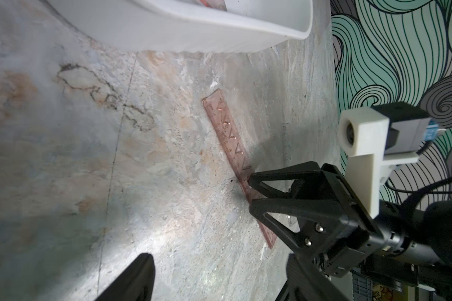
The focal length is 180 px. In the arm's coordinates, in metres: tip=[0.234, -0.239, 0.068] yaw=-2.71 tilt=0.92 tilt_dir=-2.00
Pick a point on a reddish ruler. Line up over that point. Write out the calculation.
Reddish ruler: at (214, 103)
Spot straight below the gripper: (164, 235)
Error right in the picture ≈ 0.050 m
Error up in the picture ≈ 0.110 m
Picture right, in the arm's axes = (cos(yaw), sin(yaw)) = (cos(-2.71), sin(-2.71)) = (-0.908, -0.418)
Picture up, in the arm's axes = (-sin(yaw), cos(yaw)) = (0.418, -0.908)
Move = error right × picture right + error up × picture up = 0.050 × (-0.908, -0.418) + 0.110 × (0.418, -0.908) = (0.001, -0.121) m
Goal = tip + move = (0.234, -0.239) + (0.001, -0.121) = (0.235, -0.360) m
Length of the move = √(0.001² + (-0.121)²) = 0.121 m
Lined up before moving (within 0.02 m)? 0.121 ≥ 0.02, so no
